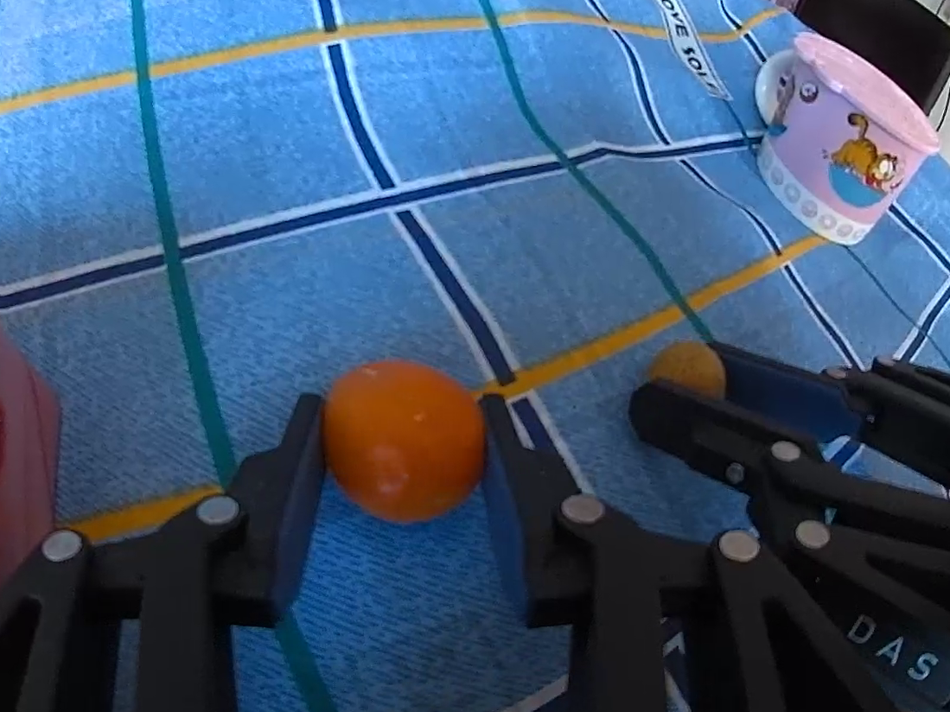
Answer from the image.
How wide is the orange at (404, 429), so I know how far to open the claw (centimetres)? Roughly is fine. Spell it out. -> three centimetres
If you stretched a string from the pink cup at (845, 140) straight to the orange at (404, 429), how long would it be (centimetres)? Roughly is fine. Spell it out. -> twenty-five centimetres
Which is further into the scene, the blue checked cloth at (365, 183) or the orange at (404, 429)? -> the blue checked cloth
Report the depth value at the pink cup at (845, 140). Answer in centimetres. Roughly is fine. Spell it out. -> eighteen centimetres
